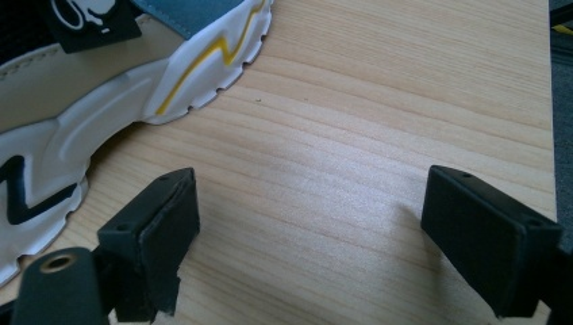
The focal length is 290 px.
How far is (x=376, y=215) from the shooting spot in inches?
4.14

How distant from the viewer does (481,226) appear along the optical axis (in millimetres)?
67

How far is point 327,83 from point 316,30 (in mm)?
37

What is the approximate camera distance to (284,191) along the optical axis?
110 millimetres

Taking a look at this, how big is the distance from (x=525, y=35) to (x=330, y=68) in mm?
102

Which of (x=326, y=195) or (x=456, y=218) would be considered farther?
(x=326, y=195)

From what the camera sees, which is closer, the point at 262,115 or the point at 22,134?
the point at 22,134

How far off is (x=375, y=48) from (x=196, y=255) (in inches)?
4.89

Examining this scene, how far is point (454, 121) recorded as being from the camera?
0.12 meters

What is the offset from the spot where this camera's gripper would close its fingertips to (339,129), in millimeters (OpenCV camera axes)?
(14, -20, 10)

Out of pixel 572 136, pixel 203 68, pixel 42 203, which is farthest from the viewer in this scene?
pixel 572 136

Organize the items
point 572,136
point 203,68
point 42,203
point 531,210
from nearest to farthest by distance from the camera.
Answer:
point 531,210 → point 42,203 → point 203,68 → point 572,136

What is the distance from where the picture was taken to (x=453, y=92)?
0.13 metres

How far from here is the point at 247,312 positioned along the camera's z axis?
91mm

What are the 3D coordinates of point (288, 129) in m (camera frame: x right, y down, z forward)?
(0.001, -0.014, 0.123)

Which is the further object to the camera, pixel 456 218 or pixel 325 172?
pixel 325 172

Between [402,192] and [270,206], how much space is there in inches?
1.93

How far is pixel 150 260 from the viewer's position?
61 millimetres

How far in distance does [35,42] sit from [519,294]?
0.406 ft

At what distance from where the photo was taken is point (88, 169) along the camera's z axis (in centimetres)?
11.6

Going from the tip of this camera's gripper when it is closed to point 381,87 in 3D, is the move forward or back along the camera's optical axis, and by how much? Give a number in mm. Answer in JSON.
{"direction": "forward", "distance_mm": 21}

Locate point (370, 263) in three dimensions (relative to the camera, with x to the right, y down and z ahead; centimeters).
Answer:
(2.8, 3.4, 9.8)

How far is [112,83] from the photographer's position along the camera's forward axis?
0.10 m

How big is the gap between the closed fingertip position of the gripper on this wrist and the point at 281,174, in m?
0.01

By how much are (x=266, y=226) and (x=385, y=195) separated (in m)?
0.04

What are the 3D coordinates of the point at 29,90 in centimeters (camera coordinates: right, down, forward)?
(-6.7, -1.9, 7.6)

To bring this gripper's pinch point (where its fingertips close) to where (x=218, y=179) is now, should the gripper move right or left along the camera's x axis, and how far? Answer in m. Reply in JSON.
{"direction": "left", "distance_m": 0.035}
